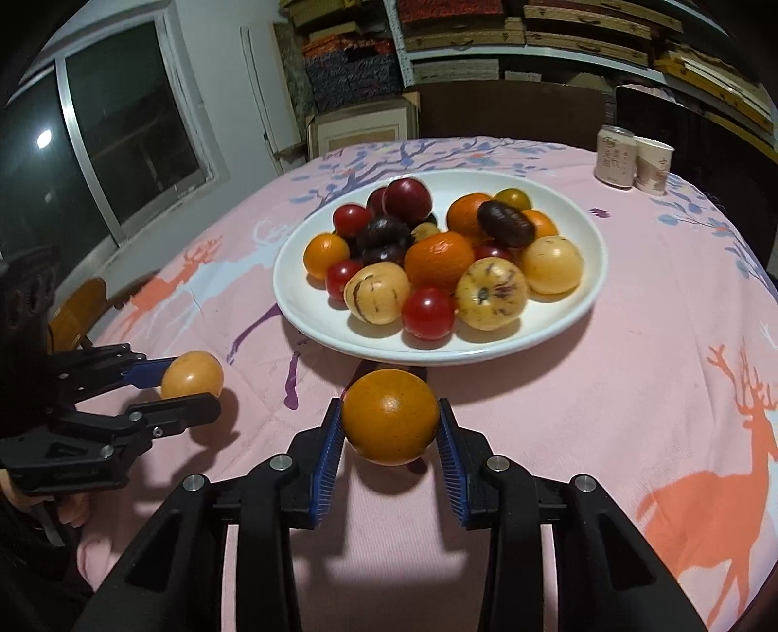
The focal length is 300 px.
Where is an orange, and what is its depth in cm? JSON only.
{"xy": [389, 416], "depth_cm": 9.9}
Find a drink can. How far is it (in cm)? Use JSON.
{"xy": [615, 156], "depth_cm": 27.8}
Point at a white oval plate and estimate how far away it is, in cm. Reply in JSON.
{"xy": [574, 224], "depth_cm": 20.2}
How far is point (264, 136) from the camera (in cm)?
120.4
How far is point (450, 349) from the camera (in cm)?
16.4
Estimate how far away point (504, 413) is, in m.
0.142
